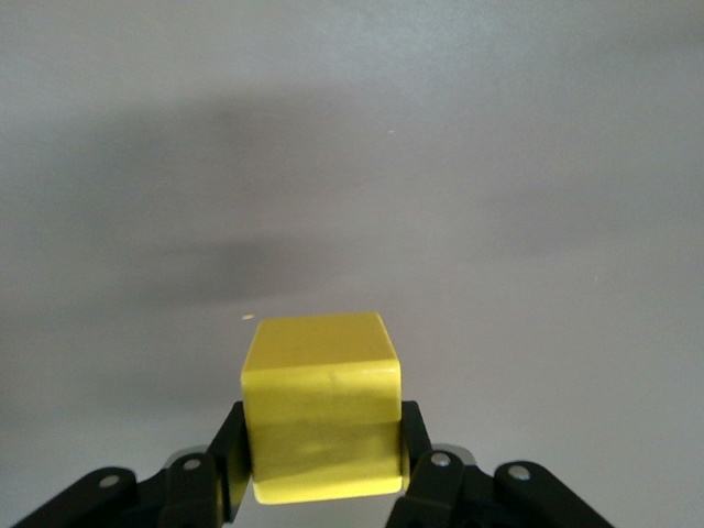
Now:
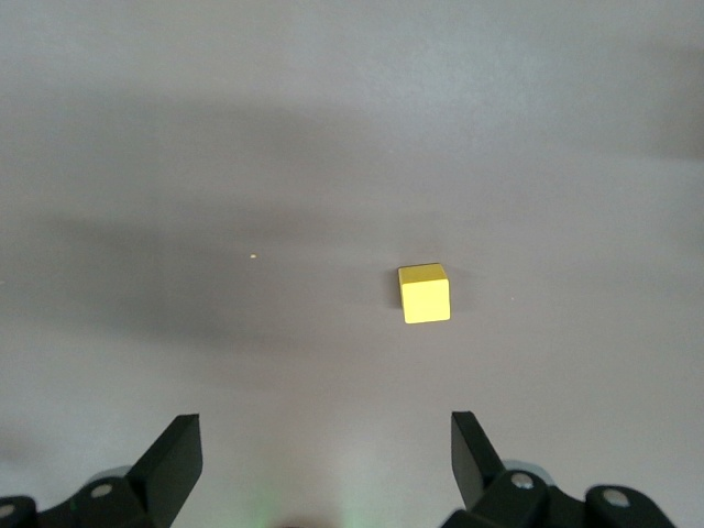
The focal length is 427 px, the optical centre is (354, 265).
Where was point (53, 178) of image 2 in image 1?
out of view
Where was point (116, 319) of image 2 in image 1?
[105, 433]
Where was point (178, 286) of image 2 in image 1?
[167, 376]
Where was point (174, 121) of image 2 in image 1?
[89, 173]
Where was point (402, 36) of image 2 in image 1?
out of view
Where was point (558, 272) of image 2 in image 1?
[650, 228]
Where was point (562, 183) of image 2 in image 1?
[637, 108]
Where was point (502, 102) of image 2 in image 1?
[532, 18]
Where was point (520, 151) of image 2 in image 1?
[571, 80]
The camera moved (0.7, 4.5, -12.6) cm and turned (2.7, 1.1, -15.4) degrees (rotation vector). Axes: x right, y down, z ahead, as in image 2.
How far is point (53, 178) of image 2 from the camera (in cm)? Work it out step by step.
In image 1: out of view, so can't triangulate
Depth ≈ 46.8 cm
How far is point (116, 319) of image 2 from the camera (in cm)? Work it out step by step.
In image 1: (105, 433)
Lens distortion: small
Without the rotation = (105, 433) rotated by (-2.7, -1.1, 15.4) degrees = (50, 383)
Disparity in x = 50 − 116 = -66 px
Pixels from centre = 50 − 354 = -304 px
Depth = (focal length × move right − pixels from centre × move ahead) / disparity = (427 × 0.7 − (-304) × (-12.6)) / (-66) = (298.9 − 3830.4) / (-66) = -3531.5 / (-66) = 53.5 cm
